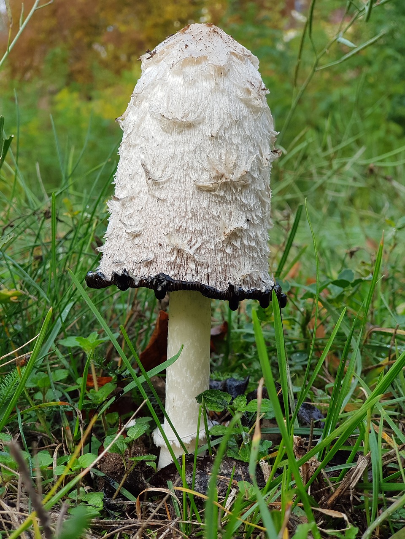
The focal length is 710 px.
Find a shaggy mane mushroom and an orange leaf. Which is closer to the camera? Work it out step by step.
Shaggy mane mushroom: pixel (193, 201), depth: about 24.7 cm
Orange leaf: pixel (156, 344), depth: about 30.9 cm
Comparison: 24.7 < 30.9
Answer: shaggy mane mushroom
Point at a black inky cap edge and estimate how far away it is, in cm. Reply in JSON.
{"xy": [175, 286], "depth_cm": 24.2}
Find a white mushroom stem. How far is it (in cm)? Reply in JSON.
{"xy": [185, 371], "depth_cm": 28.0}
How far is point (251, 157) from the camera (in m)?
0.253
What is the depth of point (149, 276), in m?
0.245
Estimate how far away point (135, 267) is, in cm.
24.9
